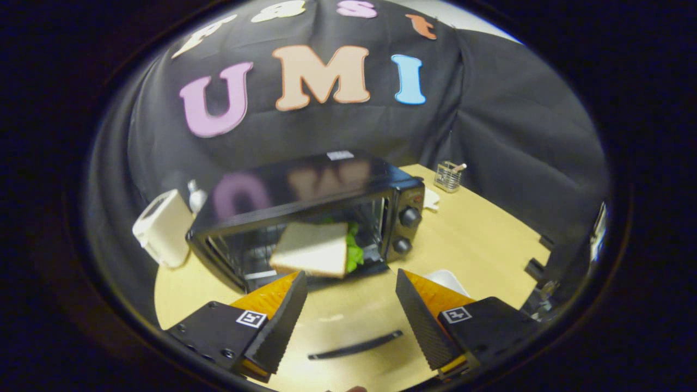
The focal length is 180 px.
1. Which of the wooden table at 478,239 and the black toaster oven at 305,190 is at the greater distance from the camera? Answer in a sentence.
Out of the wooden table at 478,239 and the black toaster oven at 305,190, the one further from the camera is the wooden table.
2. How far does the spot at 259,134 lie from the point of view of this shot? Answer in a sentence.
The estimated depth of the spot at 259,134 from the camera is 50.8 centimeters.
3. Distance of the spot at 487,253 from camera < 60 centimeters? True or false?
true
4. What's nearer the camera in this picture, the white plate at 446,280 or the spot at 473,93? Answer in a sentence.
Of the two, the white plate at 446,280 and the spot at 473,93, the one nearest the camera is the white plate at 446,280.
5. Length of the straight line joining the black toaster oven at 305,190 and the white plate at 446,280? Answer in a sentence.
The distance from the black toaster oven at 305,190 to the white plate at 446,280 is 28.6 centimeters.
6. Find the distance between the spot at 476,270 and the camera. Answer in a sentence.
The spot at 476,270 lies at roughly 28.8 centimeters from the camera.
